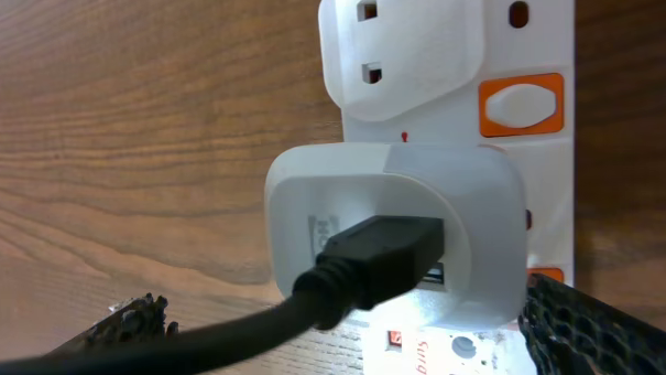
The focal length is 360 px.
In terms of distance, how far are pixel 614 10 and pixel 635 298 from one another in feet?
0.30

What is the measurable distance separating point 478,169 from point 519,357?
0.07 meters

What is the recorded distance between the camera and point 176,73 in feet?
0.62

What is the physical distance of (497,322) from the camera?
3.22 inches

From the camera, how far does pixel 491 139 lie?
0.333ft

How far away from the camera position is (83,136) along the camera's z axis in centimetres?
23.4

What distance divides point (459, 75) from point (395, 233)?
57 millimetres

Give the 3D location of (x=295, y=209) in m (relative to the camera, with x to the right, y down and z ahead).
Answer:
(-0.010, 0.006, 0.096)

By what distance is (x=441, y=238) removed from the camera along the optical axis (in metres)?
0.07

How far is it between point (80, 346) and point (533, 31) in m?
0.13

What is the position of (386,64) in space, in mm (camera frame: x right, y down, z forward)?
(16, -37, 108)

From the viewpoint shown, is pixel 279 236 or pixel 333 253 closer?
pixel 333 253

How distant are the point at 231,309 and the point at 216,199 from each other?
0.206ft

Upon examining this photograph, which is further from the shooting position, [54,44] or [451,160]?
[54,44]

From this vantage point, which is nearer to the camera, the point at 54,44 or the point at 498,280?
the point at 498,280

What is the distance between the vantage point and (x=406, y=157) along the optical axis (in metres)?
0.09

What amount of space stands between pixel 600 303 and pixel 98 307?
30.2 cm

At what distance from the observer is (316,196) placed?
92mm

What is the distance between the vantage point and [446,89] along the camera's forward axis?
10.2 centimetres

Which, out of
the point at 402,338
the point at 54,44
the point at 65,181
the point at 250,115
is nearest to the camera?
the point at 402,338

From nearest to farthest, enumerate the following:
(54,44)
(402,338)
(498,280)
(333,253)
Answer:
1. (333,253)
2. (498,280)
3. (402,338)
4. (54,44)

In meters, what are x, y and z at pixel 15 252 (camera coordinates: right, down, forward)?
(-0.276, 0.056, 0.304)

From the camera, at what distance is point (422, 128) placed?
109 mm
